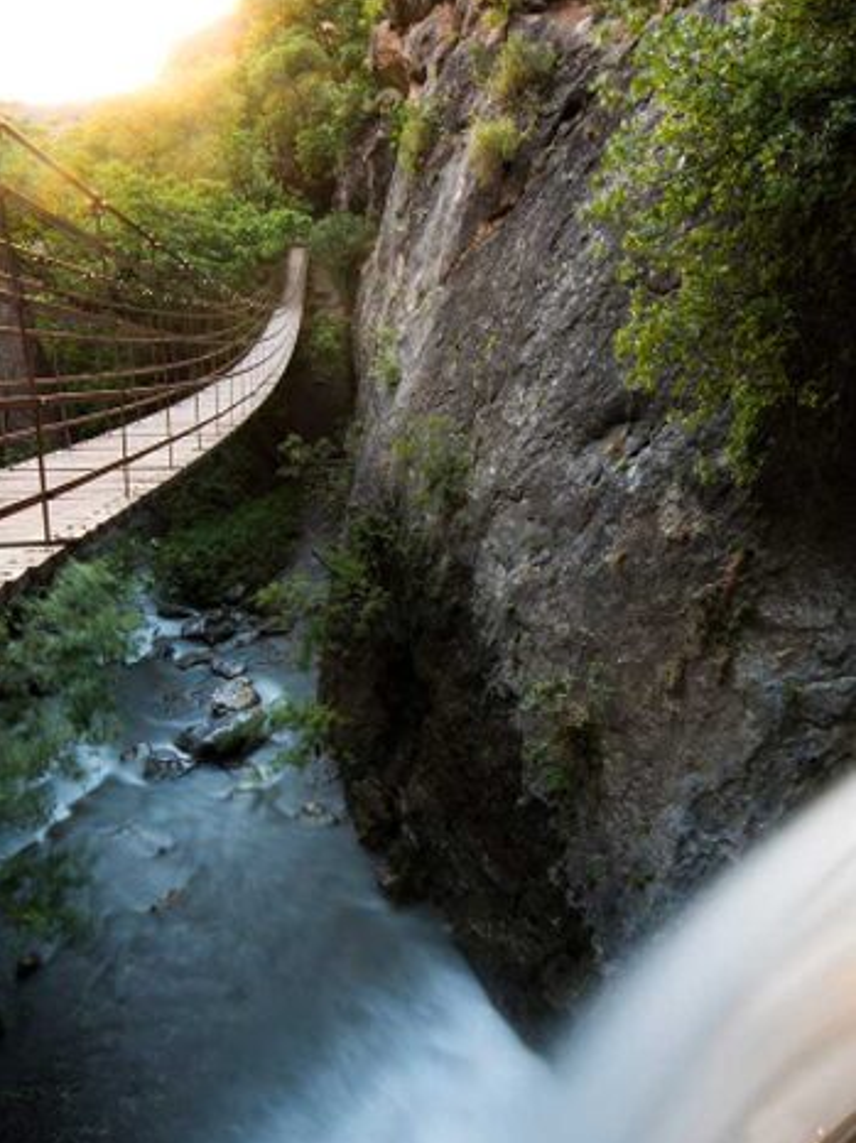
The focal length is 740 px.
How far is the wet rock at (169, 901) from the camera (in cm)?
528.5
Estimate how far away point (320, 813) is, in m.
5.99
